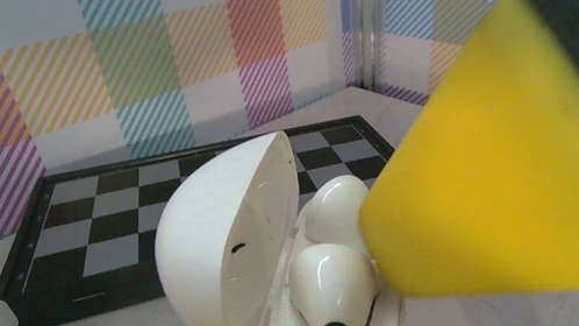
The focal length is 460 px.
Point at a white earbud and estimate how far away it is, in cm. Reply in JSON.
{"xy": [333, 275], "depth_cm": 6.4}
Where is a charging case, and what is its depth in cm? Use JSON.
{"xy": [231, 233], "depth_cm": 6.1}
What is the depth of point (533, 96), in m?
0.04
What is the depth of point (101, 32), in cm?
48.2
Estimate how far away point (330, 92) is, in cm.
78.5
